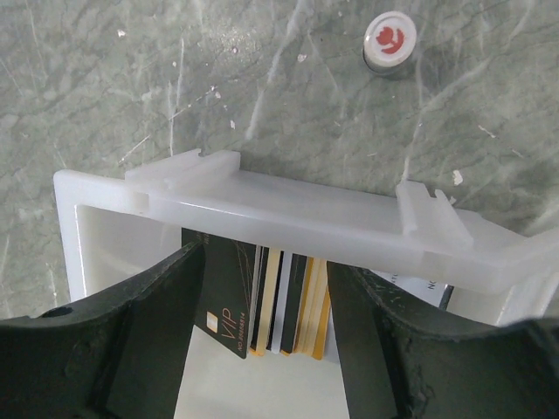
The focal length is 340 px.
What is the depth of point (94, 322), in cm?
6.6
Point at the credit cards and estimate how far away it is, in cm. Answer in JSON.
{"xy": [279, 301], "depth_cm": 17.3}
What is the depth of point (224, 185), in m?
0.145
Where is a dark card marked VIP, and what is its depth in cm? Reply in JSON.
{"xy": [225, 301], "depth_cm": 18.2}
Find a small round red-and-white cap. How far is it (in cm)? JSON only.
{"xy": [389, 40], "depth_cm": 9.8}
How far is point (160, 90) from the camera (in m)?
0.181
